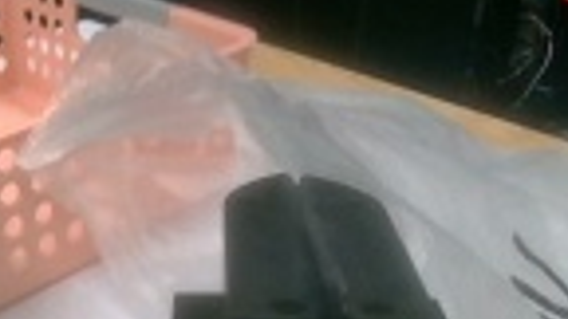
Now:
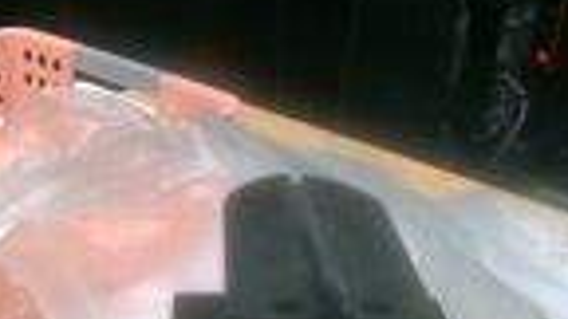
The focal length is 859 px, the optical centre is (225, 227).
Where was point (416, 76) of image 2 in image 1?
[437, 17]
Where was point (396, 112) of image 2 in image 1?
[416, 55]
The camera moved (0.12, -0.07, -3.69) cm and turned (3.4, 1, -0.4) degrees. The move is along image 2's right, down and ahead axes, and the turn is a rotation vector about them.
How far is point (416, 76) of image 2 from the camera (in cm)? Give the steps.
In image 1: (437, 17)
Lens distortion: small
Without the rotation = (437, 17) rotated by (-3.4, -1, 0.4) degrees = (420, 72)
Disparity in x = 420 - 416 = 4 px, too small to triangulate
Depth by eye ~ 169.4 cm
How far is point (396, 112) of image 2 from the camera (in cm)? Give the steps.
In image 1: (416, 55)
Lens distortion: small
Without the rotation = (416, 55) rotated by (-3.4, -1, 0.4) degrees = (400, 109)
Disparity in x = 400 - 396 = 4 px, too small to triangulate
Depth by eye ~ 173.7 cm
